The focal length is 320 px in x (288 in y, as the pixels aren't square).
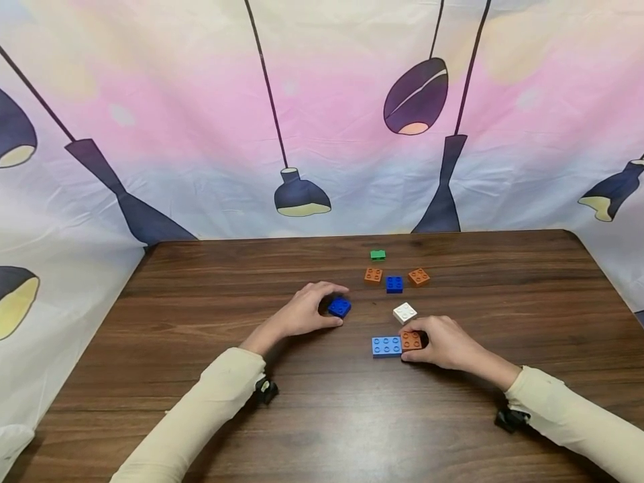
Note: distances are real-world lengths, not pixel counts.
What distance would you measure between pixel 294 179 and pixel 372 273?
255mm

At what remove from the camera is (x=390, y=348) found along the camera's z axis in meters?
0.521

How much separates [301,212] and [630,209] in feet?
2.001

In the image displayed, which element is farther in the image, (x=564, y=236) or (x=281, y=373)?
(x=564, y=236)

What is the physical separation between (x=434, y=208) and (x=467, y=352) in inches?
13.31

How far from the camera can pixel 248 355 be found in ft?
1.530

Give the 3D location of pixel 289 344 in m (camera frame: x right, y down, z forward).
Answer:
(-0.056, 0.204, 0.577)

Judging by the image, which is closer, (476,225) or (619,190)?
(619,190)

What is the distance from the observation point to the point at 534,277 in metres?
0.600

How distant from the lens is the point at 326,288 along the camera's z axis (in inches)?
22.41

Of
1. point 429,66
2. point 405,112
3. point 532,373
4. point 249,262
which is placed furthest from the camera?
point 249,262

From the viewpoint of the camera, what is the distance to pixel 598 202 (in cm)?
55.8

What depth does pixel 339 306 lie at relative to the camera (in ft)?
1.930

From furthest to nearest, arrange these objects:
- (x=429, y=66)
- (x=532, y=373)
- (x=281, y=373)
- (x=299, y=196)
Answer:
(x=299, y=196) → (x=281, y=373) → (x=429, y=66) → (x=532, y=373)

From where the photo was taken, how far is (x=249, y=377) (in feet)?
1.463

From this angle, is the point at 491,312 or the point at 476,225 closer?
the point at 491,312

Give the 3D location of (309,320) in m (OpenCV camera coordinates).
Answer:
(-0.020, 0.143, 0.525)

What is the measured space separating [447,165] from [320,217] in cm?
28.5

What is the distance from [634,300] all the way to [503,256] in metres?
0.236

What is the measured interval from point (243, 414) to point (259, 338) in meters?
0.134

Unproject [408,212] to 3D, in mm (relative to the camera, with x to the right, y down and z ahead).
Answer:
(187, -68, 663)

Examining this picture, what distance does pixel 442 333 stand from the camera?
44.6cm

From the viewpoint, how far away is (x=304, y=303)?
20.91 inches
